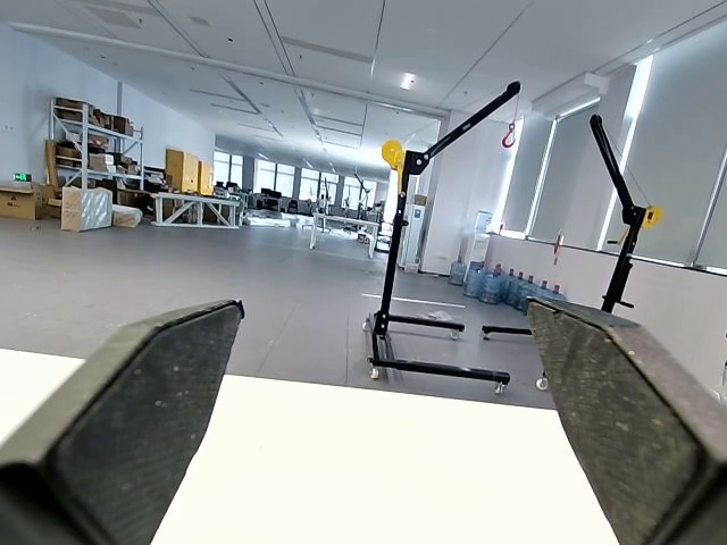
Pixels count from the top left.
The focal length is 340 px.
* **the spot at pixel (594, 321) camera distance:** 73 mm
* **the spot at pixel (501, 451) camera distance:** 386 mm
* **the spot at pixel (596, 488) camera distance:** 70 mm
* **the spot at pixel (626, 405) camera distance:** 63 mm
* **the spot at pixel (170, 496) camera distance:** 68 mm
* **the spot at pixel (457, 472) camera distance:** 341 mm
